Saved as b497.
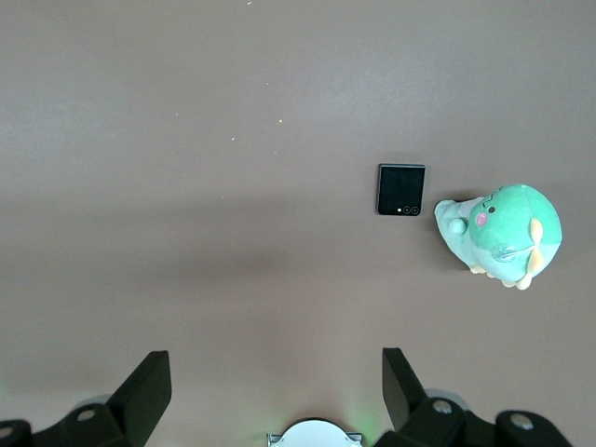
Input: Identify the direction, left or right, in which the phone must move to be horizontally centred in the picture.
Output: left
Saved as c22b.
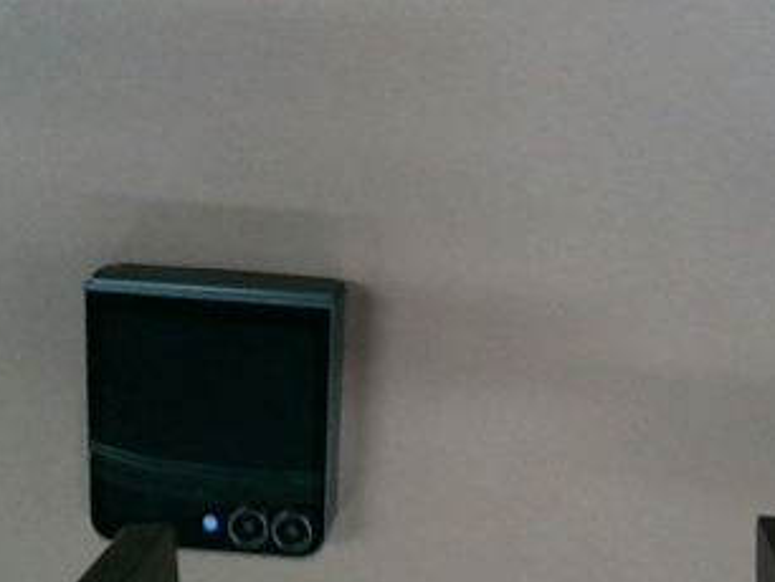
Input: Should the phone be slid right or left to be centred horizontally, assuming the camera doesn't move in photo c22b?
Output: right
